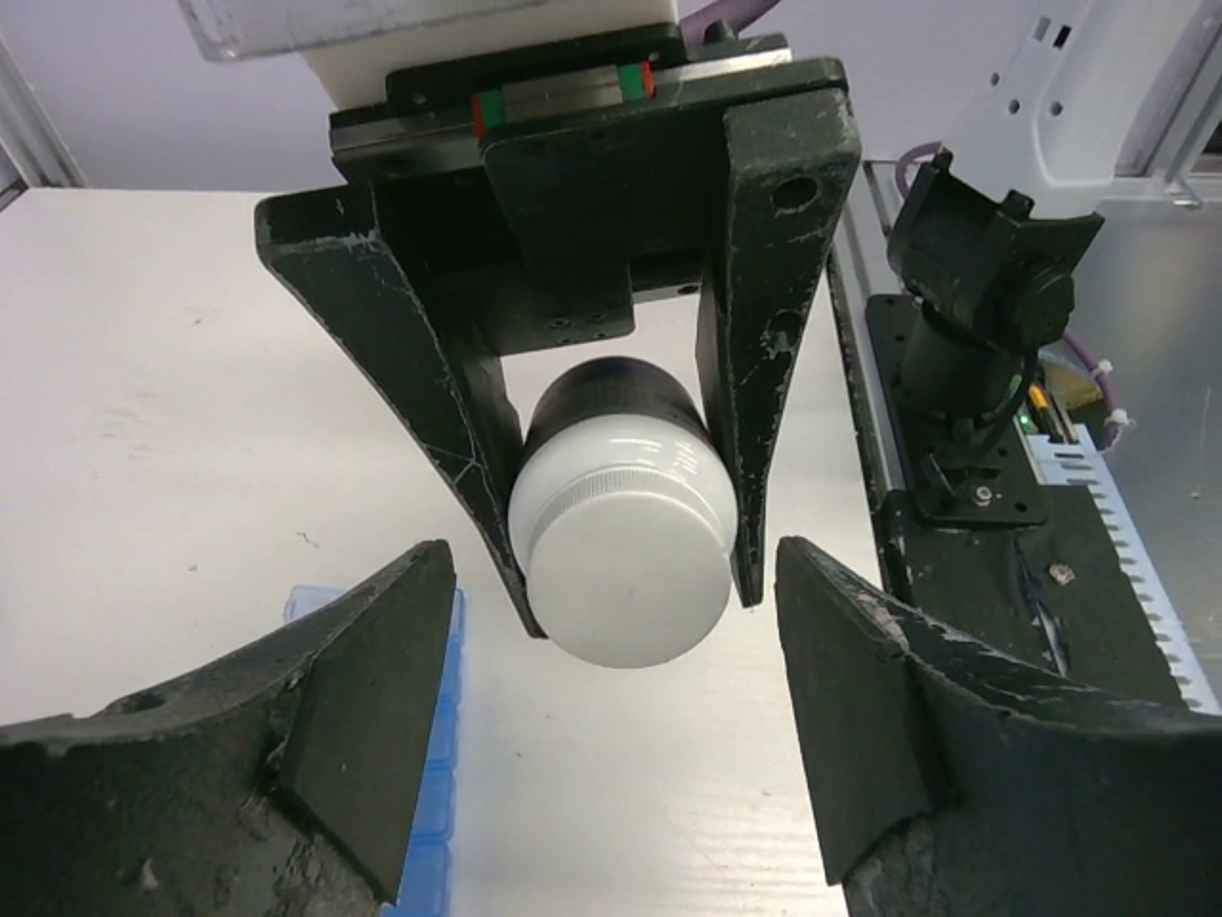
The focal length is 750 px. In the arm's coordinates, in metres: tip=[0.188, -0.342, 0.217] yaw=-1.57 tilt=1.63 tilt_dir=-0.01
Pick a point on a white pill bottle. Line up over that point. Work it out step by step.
White pill bottle: at (621, 507)
Going straight down, the gripper lands at: (610, 553)
Gap right in the image ~ 0.003 m
Gap up in the image ~ -0.003 m
Image right, in the arm's axes = (cos(yaw), sin(yaw)) = (cos(-1.57), sin(-1.57)) = (0.001, -1.000)
Image up, in the arm's axes = (-sin(yaw), cos(yaw)) = (1.000, 0.001)
Move = gap right * image right + gap up * image up = 0.003 * (0.001, -1.000) + (-0.003) * (1.000, 0.001) = (-0.003, -0.003) m
Target = tip + move = (0.188, -0.342) + (-0.003, -0.003) = (0.185, -0.345) m
Distance to move = sqrt((-0.003)**2 + (-0.003)**2) = 0.004 m
Already lined up (within 0.02 m)? 0.004 < 0.02, so yes
